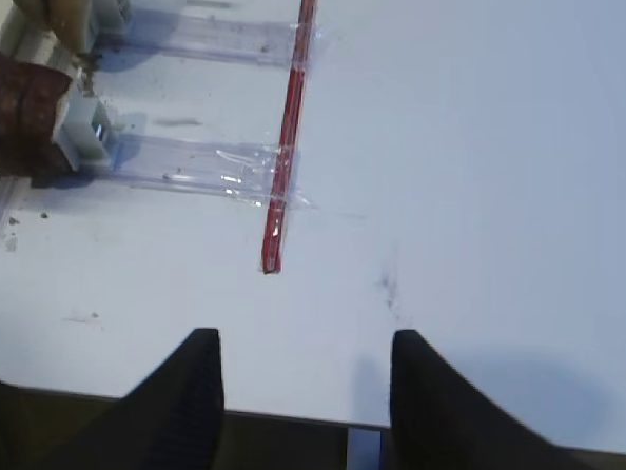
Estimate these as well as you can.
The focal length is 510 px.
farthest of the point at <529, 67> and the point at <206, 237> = point at <529, 67>
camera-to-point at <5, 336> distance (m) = 0.28
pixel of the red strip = <289, 128>
